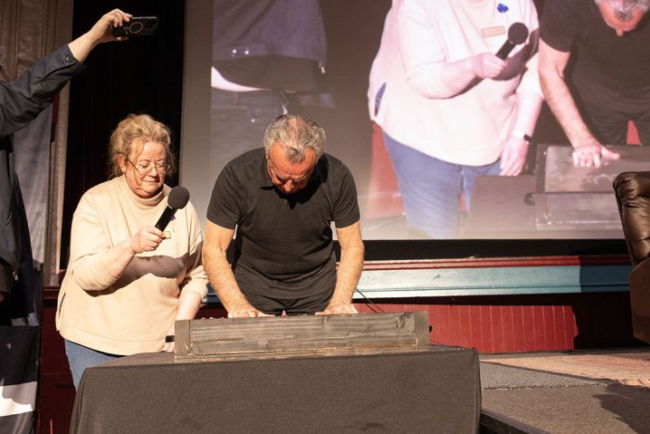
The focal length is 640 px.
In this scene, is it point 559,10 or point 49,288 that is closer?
point 49,288

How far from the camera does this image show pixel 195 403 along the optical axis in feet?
4.11

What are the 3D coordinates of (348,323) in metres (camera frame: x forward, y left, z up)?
(1.35, -0.05, -0.22)

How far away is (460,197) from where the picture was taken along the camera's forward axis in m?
3.78

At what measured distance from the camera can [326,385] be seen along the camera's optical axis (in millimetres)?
1302

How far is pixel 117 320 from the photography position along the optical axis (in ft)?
6.09

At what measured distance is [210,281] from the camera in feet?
6.38

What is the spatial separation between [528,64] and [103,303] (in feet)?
9.94

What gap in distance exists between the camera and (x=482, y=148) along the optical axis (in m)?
3.80

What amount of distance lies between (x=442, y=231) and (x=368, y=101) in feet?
2.92

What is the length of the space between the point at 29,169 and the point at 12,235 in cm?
130

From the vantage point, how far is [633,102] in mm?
3978

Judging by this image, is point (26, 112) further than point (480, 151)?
No

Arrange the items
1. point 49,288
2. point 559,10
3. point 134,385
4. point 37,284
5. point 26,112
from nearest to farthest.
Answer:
point 134,385, point 26,112, point 37,284, point 49,288, point 559,10

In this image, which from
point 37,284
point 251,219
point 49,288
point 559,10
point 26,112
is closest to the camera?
point 26,112

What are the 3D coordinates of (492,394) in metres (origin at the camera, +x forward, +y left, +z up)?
(2.05, -0.54, -0.57)

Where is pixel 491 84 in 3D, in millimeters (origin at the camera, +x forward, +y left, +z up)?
(3880, -1024, 814)

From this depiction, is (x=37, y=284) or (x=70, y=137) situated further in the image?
(x=70, y=137)

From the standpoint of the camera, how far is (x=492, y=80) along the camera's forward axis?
12.7 feet

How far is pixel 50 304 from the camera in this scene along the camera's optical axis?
11.1 feet

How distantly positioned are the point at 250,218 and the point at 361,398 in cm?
87

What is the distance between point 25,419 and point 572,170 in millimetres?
3166

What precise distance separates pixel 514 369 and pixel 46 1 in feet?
10.1
